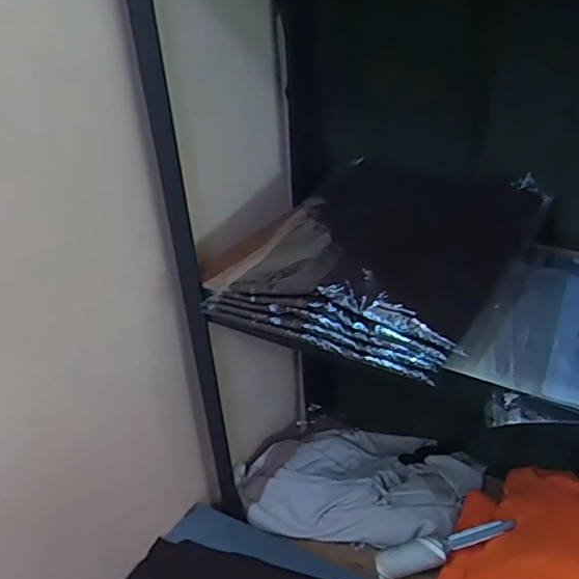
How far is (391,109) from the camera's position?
2.591 ft

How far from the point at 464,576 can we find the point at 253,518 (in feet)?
1.169

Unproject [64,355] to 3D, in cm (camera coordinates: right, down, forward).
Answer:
(-25.3, 7.6, 69.7)

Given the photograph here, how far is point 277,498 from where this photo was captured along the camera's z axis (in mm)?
998

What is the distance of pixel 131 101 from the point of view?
2.212ft

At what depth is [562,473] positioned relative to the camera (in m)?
0.899

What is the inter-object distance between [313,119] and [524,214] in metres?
0.342

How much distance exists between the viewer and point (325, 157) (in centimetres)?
91.8

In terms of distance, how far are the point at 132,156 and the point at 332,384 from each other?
2.120ft

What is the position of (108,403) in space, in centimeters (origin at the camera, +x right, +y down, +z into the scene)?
(-22.7, 14.5, 76.5)

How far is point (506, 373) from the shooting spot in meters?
0.542

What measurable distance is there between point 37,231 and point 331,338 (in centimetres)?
32.4

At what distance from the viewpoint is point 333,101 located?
0.869 m

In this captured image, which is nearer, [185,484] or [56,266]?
[56,266]

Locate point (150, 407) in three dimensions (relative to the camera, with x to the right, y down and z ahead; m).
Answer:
(-0.190, 0.164, 0.830)

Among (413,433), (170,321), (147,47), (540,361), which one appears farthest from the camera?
(413,433)

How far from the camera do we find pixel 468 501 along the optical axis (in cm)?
94.7

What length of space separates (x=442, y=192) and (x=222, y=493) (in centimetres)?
58.3

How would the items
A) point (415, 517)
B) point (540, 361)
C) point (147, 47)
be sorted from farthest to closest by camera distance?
point (415, 517), point (147, 47), point (540, 361)

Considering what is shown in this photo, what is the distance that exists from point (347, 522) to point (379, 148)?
0.584 m

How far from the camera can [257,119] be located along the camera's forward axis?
0.904 m

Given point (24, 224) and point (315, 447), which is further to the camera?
point (315, 447)

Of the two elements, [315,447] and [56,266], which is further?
[315,447]
